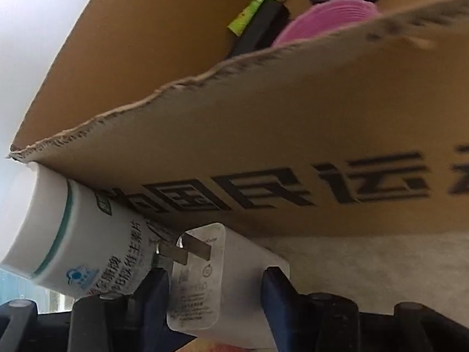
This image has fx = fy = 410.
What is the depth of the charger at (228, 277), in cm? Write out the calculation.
Real size ≈ 3.8 cm
Opposite edges: (216, 341), (237, 233)
Size in pixels = √((237 - 216)² + (341 - 233)²) = 110 px
Depth = focal length · real size / size in pixels = 410 · 3.8 / 110 = 14.2 cm
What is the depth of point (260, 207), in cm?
15.9
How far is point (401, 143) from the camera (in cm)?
9.0
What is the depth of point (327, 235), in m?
0.176
